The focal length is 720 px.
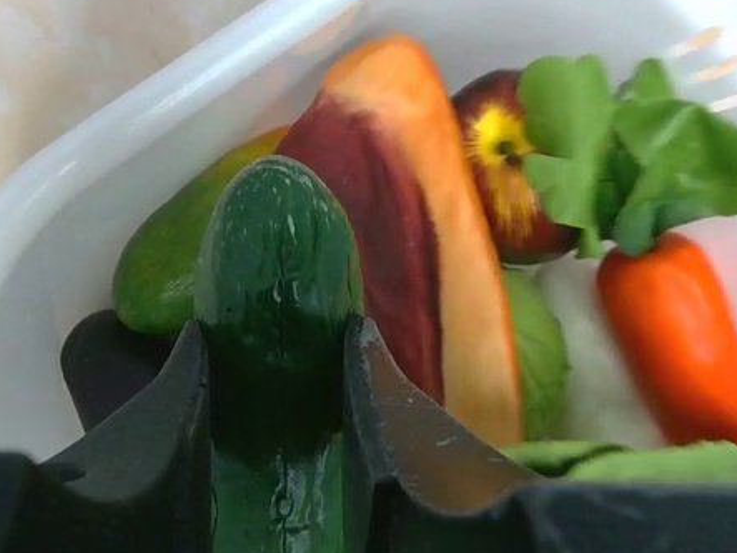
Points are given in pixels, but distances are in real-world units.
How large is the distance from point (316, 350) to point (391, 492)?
2.41 inches

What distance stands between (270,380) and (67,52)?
0.247 metres

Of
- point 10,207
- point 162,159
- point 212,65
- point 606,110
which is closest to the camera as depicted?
point 10,207

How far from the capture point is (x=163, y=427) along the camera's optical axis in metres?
0.088

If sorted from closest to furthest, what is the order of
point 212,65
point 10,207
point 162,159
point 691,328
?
point 10,207, point 212,65, point 162,159, point 691,328

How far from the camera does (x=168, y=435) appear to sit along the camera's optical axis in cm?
8.6

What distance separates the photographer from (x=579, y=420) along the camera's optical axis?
0.335m

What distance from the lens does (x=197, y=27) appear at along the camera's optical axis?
32.8 cm

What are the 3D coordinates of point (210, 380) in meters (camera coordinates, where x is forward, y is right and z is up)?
(0.122, -0.027, -0.018)

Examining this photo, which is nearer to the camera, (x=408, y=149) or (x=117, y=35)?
(x=408, y=149)

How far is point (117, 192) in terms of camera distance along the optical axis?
205mm

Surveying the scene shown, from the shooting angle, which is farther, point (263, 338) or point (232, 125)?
point (232, 125)

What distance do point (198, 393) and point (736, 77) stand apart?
215mm

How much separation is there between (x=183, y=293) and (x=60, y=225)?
0.084 meters

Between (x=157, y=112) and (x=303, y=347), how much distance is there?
9.3cm

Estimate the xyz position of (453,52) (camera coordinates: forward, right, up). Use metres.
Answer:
(0.265, 0.030, 0.082)

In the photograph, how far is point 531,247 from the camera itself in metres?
0.274

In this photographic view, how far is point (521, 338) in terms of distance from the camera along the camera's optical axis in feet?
0.913

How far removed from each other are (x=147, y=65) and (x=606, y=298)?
0.738 ft

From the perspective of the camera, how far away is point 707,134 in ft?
0.838

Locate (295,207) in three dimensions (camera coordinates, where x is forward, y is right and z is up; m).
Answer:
(0.134, -0.014, 0.013)

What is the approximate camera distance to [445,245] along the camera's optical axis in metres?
0.243

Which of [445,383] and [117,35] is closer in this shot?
[445,383]
